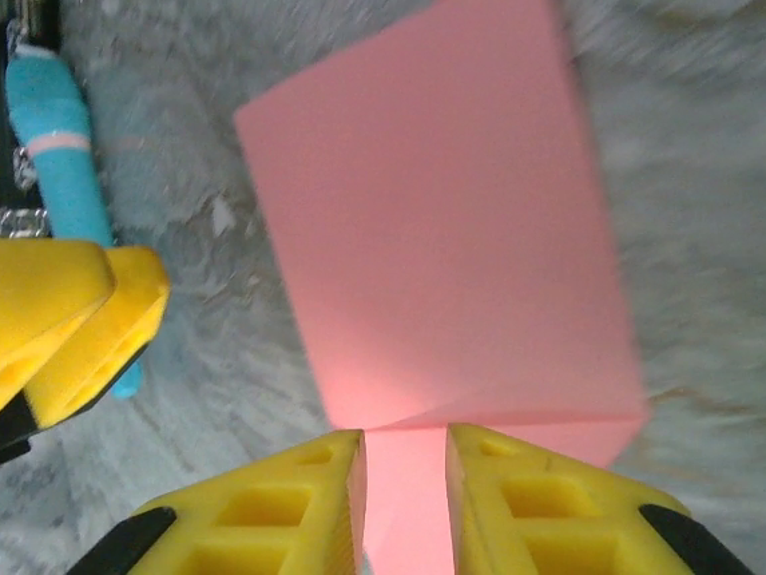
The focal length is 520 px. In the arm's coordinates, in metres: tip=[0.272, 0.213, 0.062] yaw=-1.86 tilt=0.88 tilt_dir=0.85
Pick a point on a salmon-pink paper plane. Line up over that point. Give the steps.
Salmon-pink paper plane: at (431, 194)
Spot straight below the gripper: (551, 385)
Offset right in the image ≈ -0.037 m
Offset up in the image ≈ 0.046 m
Image right, in the arm's axes = (cos(yaw), sin(yaw)) = (cos(-1.86), sin(-1.86)) = (-0.285, -0.958)
Image up, in the arm's axes = (-sin(yaw), cos(yaw)) = (0.958, -0.285)
Move = offset right × image right + offset up × image up = -0.037 × (-0.285, -0.958) + 0.046 × (0.958, -0.285) = (0.055, 0.022) m
New position = tip + move = (0.272, 0.213) + (0.055, 0.022) = (0.327, 0.235) m
Distance to move = √(0.055² + 0.022²) = 0.059 m
Lined up before moving (within 0.02 m)? 0.059 ≥ 0.02, so no
